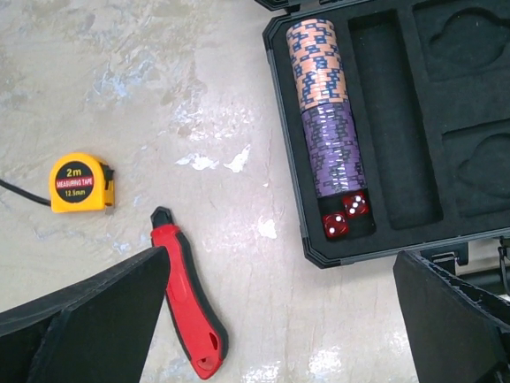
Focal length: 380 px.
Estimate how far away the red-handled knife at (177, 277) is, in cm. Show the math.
True size ≈ 15.3 cm
Endpoints: (152, 216), (217, 369)
Size in the image = √((217 - 152)² + (369 - 216)²) = 166 px
Distance = focal length × true size / size in the image = 380 × 15.3 / 166 = 35.0 cm
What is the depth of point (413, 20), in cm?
30.3
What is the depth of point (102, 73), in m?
0.384
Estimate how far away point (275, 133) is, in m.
0.363
